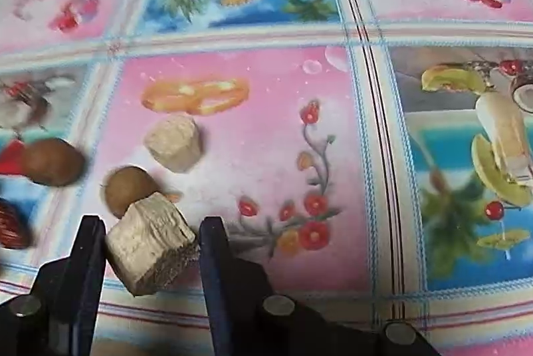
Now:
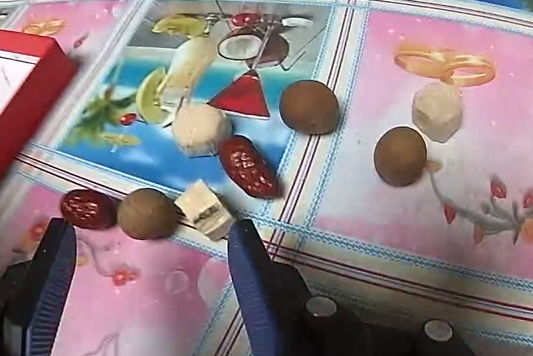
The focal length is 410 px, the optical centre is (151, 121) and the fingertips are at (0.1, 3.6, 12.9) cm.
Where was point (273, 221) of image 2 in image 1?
[26, 267]
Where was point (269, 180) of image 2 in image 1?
[17, 232]
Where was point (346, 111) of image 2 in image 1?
[92, 159]
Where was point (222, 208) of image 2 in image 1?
out of view
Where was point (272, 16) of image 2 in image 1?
[39, 81]
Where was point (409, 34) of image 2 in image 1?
[160, 74]
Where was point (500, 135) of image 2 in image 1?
[251, 153]
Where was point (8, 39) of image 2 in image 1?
out of view
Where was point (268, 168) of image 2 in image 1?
[19, 221]
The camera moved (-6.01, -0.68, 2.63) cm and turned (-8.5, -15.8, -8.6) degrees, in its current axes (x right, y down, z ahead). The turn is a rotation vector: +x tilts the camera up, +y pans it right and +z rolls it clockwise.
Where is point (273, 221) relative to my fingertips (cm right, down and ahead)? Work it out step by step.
Same point in image 1: (26, 267)
Lens distortion: too large to triangulate
Estimated depth ≈ 15.0 cm
Right of the camera ≈ 4.7 cm
Down from the camera ≈ 3.8 cm
From the fingertips = (right, down, depth) − fingertips = (4.7, 3.8, 15.0) − (0.1, 3.6, 12.9) = (4.6, 0.2, 2.1) cm
Between the fingers? no
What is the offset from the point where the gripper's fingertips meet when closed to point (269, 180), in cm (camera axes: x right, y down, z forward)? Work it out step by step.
Same point in image 1: (17, 232)
Lens distortion: too large to triangulate
Estimated depth ≈ 15.1 cm
Right of the camera ≈ 4.5 cm
Down from the camera ≈ 2.2 cm
From the fingertips = (right, down, depth) − fingertips = (4.5, 2.2, 15.1) − (0.1, 3.6, 12.9) = (4.4, -1.4, 2.2) cm
Between the fingers? no
